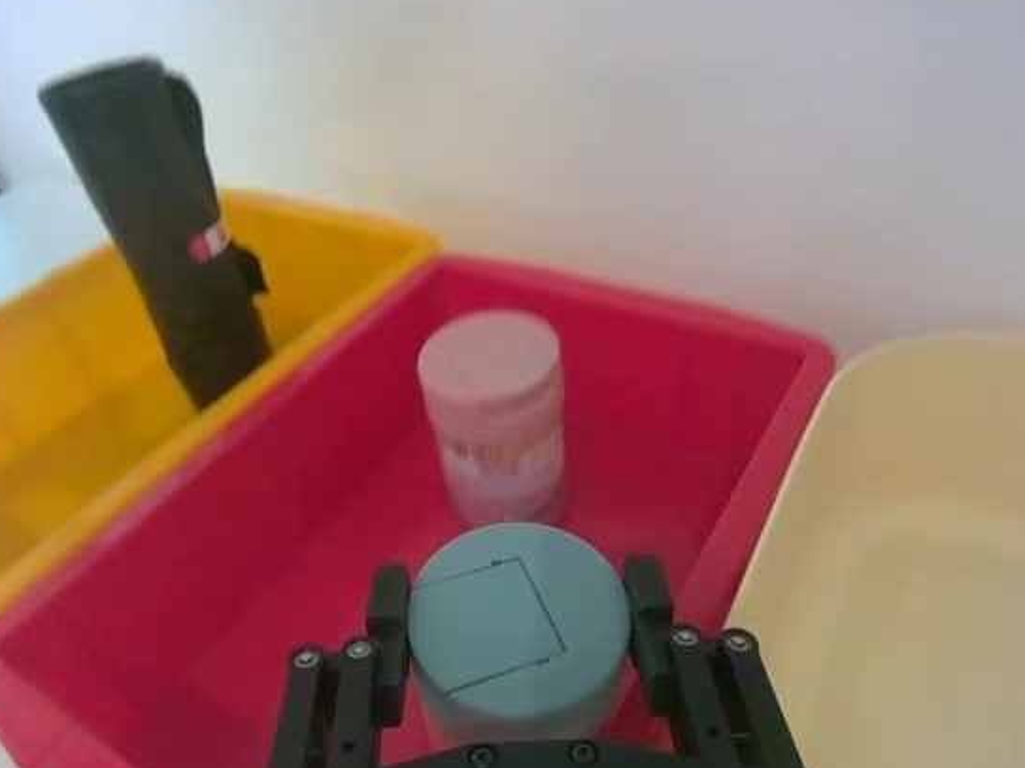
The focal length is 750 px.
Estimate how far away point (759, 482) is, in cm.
22.2
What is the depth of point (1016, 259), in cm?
27.9
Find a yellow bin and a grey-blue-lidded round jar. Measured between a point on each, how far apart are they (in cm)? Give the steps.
Yellow bin: pixel (38, 416), depth ≈ 37.9 cm
Grey-blue-lidded round jar: pixel (520, 627), depth ≈ 15.8 cm
Gap in the image plane ≈ 24.5 cm
Depth gap = 37.9 − 15.8 = 22.1 cm
Straight-line distance = √(gap in the image plane² + depth gap²) = √(24.5² + 22.1²) = 33.0 cm
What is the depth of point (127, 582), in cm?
23.2
